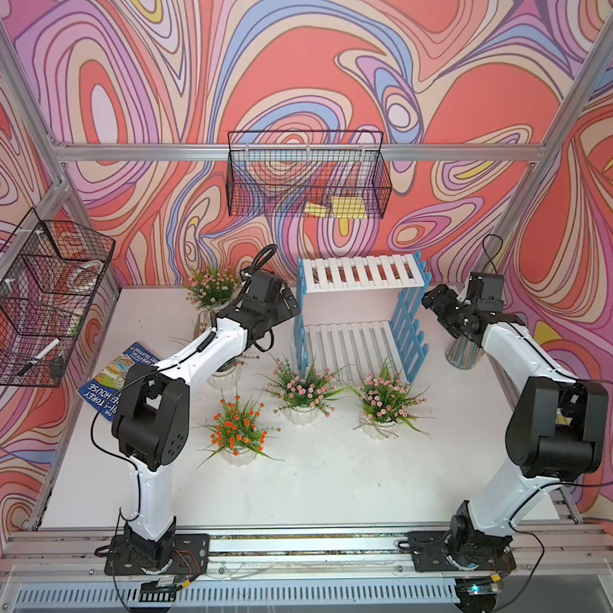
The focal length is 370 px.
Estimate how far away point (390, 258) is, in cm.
91.2
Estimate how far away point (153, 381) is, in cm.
53.8
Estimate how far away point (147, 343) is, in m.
1.068
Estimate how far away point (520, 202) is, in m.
1.009
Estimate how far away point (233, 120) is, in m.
0.886
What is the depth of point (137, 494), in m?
0.571
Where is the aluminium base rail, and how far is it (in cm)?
(584, 567), 73.0 cm
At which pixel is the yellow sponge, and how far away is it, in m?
(340, 210), 0.850 m
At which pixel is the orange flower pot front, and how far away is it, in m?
(234, 435), 0.750 m
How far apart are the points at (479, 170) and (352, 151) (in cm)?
35.9
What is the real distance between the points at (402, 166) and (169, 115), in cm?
59.1
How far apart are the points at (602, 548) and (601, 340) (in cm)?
43.0
